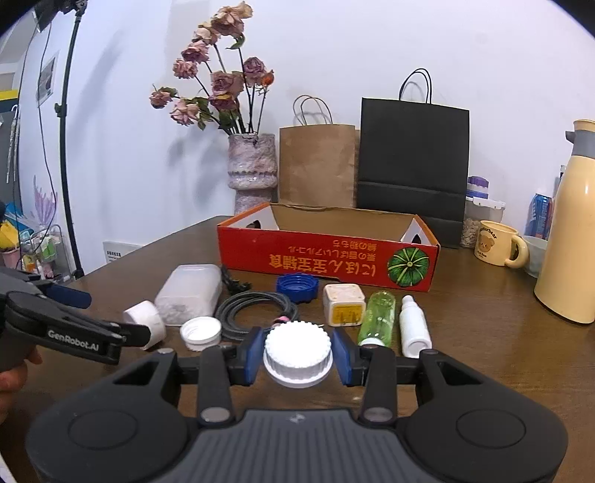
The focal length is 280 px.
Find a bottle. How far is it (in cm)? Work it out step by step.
Location: (379, 317)
Endpoints: (363, 316), (394, 321)
Apparent size = √((394 − 363)² + (321 − 316)²) = 31 px
Real size ≈ 3.1 cm
Depth = focal length × real size ÷ apparent size = 280 × 3.1 ÷ 31 = 28.0 cm
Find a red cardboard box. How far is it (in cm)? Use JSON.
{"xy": [364, 247], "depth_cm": 36.7}
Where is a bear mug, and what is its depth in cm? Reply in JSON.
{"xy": [497, 239], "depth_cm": 46.1}
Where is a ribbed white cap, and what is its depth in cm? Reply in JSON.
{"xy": [298, 356], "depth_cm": 12.4}
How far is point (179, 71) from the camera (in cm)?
54.6
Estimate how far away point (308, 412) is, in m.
0.06
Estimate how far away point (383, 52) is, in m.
0.55
